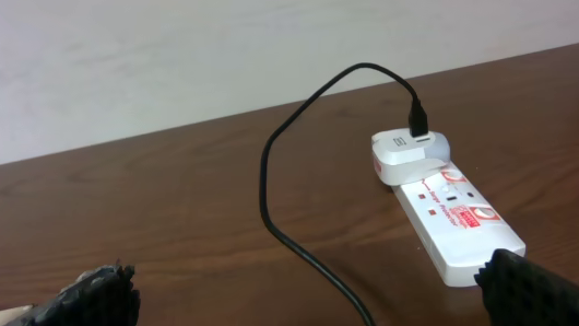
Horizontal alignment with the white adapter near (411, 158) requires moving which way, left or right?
Right
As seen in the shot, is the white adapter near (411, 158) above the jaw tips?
Yes
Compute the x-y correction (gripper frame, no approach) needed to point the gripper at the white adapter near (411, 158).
Right 4.1 inches and down 2.4 inches
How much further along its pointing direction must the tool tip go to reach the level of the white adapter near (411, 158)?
~8.9 inches
